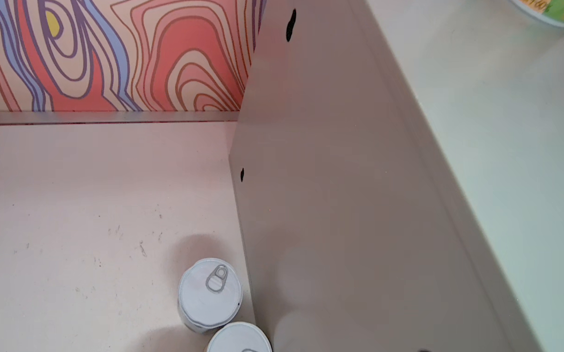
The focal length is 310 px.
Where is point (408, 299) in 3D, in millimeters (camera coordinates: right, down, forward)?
(59, 55, 149)

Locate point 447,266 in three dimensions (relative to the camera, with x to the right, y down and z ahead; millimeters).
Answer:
(66, 35, 130)

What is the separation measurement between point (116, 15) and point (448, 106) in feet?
1.414

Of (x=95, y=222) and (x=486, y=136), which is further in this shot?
(x=95, y=222)

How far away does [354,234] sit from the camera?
189 millimetres

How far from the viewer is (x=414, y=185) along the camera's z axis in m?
0.145

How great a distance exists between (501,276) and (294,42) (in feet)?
0.690

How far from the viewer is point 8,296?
1.097 ft

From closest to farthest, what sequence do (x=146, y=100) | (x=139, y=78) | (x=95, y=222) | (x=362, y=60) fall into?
1. (x=362, y=60)
2. (x=95, y=222)
3. (x=139, y=78)
4. (x=146, y=100)

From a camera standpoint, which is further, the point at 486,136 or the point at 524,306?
the point at 486,136

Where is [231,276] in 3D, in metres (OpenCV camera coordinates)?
(-0.062, 0.115, 0.365)

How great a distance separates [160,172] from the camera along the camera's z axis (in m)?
0.475

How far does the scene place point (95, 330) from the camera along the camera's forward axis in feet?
1.129

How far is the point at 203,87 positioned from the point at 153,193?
20.0 centimetres

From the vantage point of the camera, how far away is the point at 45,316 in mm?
336

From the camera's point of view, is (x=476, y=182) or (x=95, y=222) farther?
(x=95, y=222)

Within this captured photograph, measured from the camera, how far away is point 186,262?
16.39 inches

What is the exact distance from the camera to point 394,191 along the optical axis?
0.512ft

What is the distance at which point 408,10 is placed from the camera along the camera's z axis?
0.596 ft

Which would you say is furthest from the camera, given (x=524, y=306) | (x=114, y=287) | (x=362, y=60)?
(x=114, y=287)

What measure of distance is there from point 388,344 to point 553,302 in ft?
0.251

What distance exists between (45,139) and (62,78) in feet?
0.295

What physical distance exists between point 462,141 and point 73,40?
0.486 m
